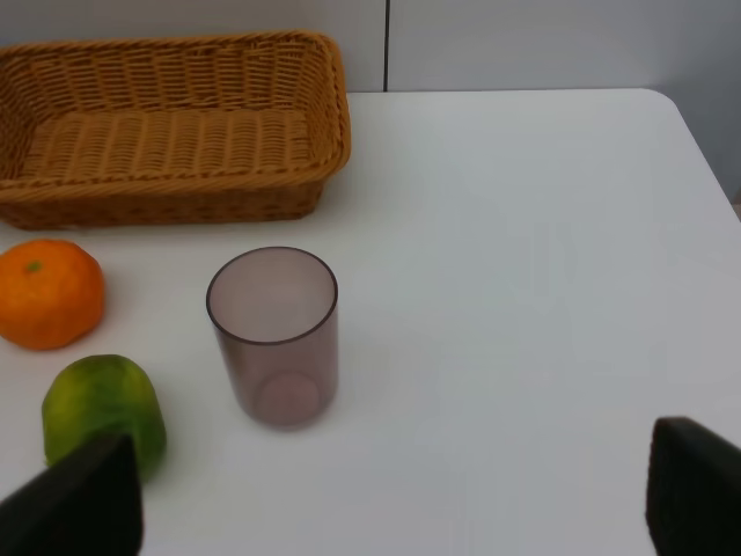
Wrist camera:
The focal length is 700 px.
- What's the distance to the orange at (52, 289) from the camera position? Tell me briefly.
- From the viewpoint of this photo, the orange at (52, 289) is 432 millimetres away.
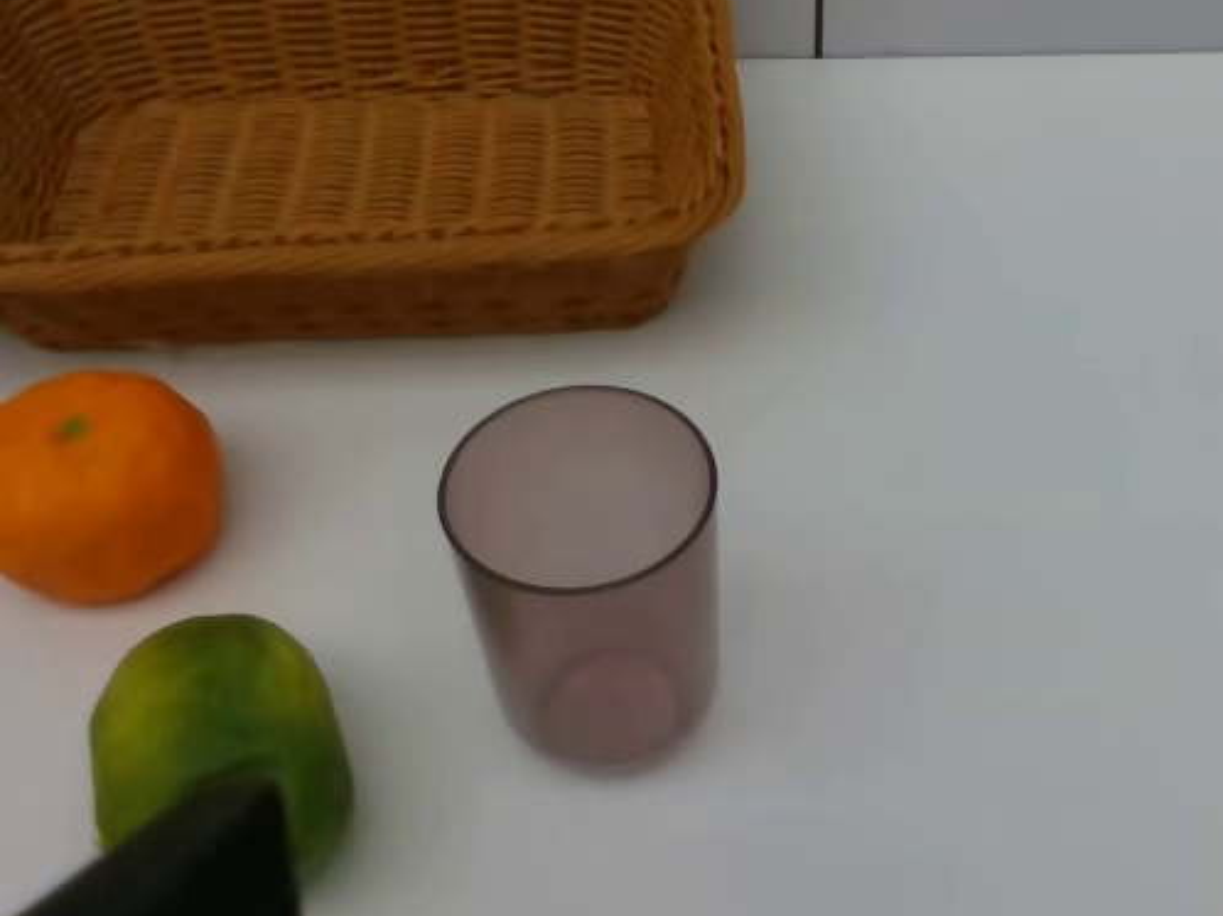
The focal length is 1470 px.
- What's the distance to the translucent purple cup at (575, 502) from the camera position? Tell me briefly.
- From the viewpoint of this photo, the translucent purple cup at (575, 502) is 408 millimetres away.
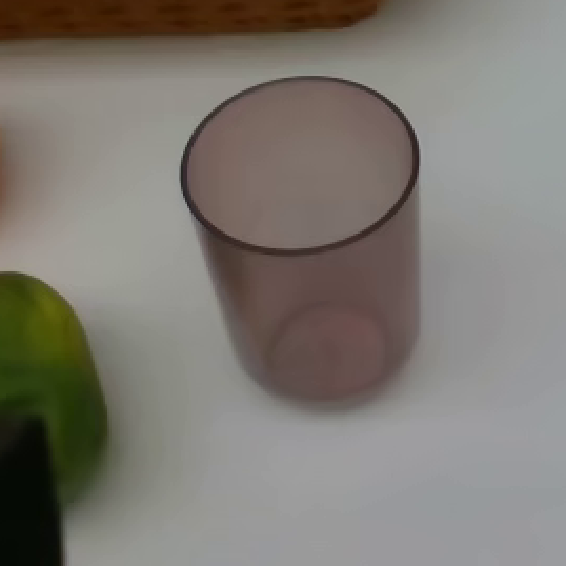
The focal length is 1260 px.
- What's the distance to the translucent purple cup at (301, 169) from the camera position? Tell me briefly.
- From the viewpoint of this photo, the translucent purple cup at (301, 169) is 408 millimetres away.
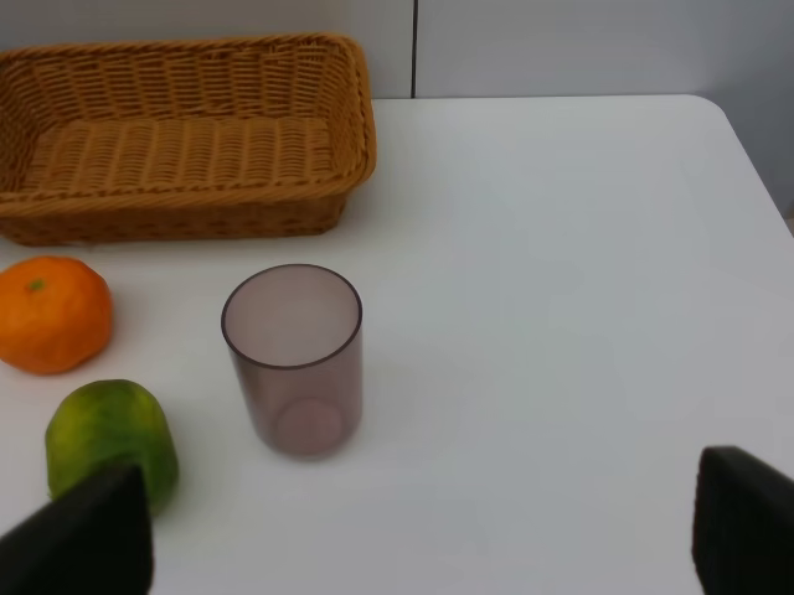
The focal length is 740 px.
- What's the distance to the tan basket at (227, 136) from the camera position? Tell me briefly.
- From the viewpoint of this photo, the tan basket at (227, 136) is 647 millimetres away.
